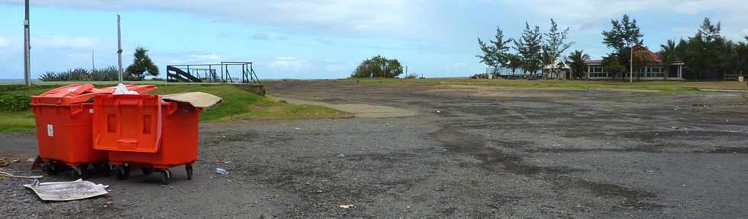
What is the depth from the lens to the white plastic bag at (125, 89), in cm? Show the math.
Edge pixels: (112, 93), (139, 93)
Real size across the view ≈ 34.6 cm
Size in the image = 139 - 112 = 27 px
Focal length ≈ 580 px
Depth = focal length * real size / size in the image = 580 * 34.6 / 27 = 743.3 cm
